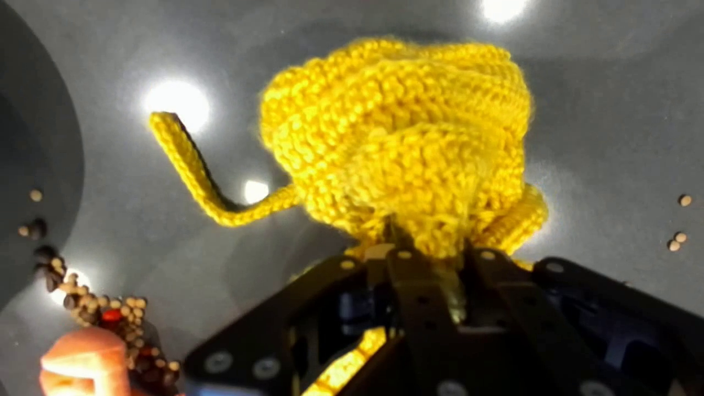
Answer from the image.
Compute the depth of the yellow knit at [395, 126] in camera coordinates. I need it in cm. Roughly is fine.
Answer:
I'd estimate 14 centimeters.
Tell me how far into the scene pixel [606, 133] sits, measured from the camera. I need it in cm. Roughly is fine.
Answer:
Maybe 22 centimeters.
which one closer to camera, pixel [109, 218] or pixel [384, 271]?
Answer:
Pixel [384, 271] is nearer the lens.
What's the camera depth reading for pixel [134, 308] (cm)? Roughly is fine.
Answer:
Somewhere near 24 centimeters.
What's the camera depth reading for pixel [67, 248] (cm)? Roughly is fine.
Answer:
I'd say 23 centimeters.
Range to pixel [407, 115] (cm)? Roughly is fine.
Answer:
Pixel [407, 115] sits about 14 centimeters away.
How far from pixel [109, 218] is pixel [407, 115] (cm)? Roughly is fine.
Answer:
Somewhere around 18 centimeters.
